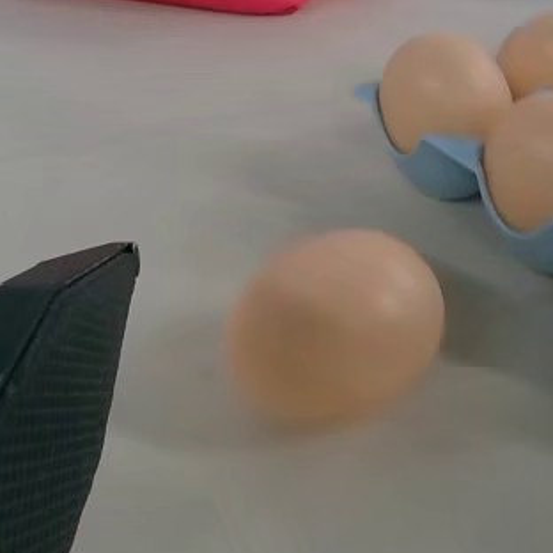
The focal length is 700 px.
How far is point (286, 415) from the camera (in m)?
0.15
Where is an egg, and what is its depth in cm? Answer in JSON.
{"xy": [335, 325], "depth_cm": 13.7}
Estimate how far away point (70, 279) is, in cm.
8.0
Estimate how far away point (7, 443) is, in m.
0.06
